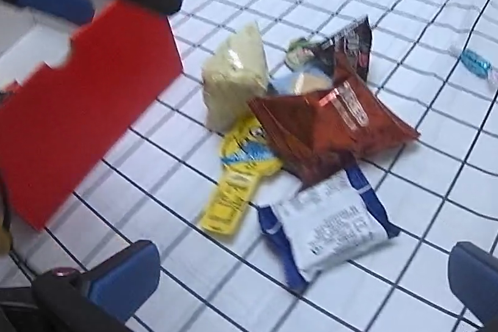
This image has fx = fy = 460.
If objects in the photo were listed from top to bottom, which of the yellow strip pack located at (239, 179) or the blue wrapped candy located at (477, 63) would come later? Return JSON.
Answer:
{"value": "the yellow strip pack"}
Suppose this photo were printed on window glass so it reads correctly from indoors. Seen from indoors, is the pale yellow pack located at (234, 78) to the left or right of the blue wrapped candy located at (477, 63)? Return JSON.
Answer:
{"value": "left"}
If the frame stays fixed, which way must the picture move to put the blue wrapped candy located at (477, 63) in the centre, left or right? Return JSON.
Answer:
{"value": "left"}
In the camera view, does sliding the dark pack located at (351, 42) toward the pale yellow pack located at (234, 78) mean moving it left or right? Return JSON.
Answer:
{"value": "left"}
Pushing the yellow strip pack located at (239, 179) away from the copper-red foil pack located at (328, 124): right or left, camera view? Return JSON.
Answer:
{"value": "left"}
